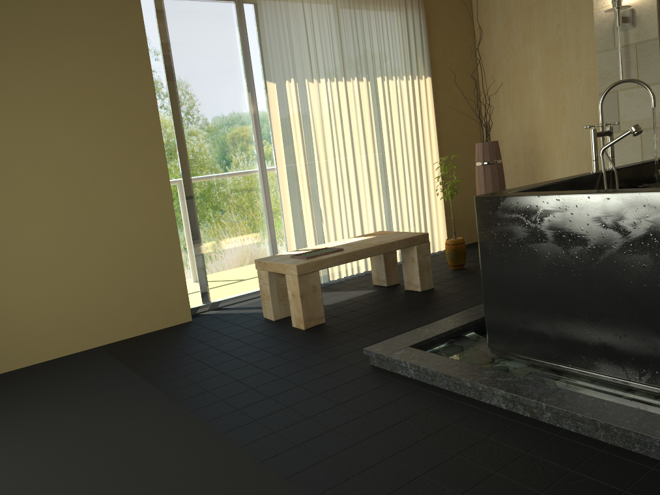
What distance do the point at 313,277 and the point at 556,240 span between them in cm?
160

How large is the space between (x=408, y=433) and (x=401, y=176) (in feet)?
10.9

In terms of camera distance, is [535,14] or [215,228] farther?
[535,14]

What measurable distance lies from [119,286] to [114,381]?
92 cm

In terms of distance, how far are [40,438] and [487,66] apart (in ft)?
16.1

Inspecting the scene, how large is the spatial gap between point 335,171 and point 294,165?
0.40 metres

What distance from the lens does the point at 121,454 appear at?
85.7 inches

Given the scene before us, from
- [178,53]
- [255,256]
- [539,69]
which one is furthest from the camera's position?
[539,69]

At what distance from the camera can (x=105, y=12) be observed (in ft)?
11.9

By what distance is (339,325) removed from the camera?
3.48m

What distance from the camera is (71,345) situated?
11.8 ft

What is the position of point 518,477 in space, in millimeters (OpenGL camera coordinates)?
(555, -676, -1707)

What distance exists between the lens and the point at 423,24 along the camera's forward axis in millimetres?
5176

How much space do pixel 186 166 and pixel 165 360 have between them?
1.53 metres

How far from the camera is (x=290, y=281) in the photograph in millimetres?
3506

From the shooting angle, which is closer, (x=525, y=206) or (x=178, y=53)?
(x=525, y=206)

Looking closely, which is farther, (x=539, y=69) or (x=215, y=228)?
(x=539, y=69)

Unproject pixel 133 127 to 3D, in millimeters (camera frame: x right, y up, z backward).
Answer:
(-1279, 784, -3759)

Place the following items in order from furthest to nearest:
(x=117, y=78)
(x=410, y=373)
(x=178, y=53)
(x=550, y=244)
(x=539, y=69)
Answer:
(x=539, y=69) > (x=178, y=53) > (x=117, y=78) > (x=410, y=373) > (x=550, y=244)

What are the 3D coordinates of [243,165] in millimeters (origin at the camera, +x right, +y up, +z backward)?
(-665, 627, -4423)

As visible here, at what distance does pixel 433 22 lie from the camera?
5.30m

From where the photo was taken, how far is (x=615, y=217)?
2.06 m

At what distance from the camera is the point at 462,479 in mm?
1737
